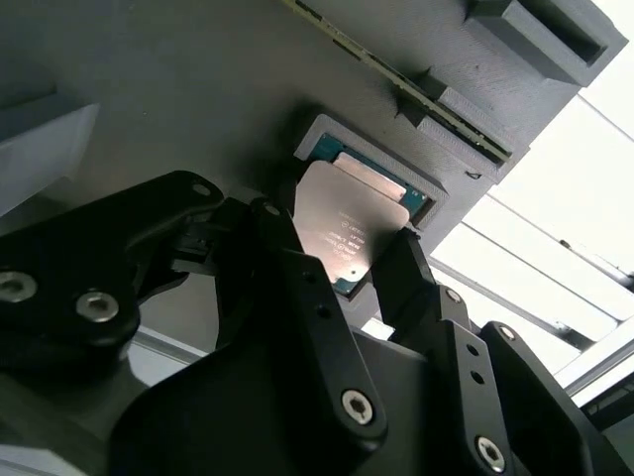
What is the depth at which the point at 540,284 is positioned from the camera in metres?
0.188

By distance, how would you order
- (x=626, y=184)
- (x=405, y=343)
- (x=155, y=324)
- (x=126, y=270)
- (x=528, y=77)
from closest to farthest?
(x=126, y=270) < (x=405, y=343) < (x=528, y=77) < (x=626, y=184) < (x=155, y=324)

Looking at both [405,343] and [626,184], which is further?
[626,184]

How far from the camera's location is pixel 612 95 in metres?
0.144

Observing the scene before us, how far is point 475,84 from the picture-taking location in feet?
0.444

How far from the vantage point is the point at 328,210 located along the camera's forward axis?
14.3 cm

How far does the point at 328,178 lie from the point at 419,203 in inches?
1.44

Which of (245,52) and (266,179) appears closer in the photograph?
(245,52)

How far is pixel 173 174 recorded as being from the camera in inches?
4.15

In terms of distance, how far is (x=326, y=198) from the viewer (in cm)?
14.1

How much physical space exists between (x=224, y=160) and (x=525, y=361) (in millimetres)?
118

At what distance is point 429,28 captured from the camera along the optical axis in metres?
0.127

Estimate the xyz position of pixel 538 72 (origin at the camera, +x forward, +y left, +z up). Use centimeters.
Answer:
(13.2, -7.6, 5.6)

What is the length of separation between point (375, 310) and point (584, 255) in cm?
10.0

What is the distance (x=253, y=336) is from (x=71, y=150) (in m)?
0.111

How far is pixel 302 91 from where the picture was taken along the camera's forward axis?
0.447 feet

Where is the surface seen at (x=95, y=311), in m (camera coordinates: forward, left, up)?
(0.061, 0.035, -0.012)

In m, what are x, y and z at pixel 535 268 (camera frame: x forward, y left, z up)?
(0.184, -0.104, -0.015)

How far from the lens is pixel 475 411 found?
7.3cm

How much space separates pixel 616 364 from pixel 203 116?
0.247m

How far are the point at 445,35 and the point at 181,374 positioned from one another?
12.7 centimetres

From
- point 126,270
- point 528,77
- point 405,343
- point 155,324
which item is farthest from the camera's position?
point 155,324

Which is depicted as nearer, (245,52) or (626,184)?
(245,52)
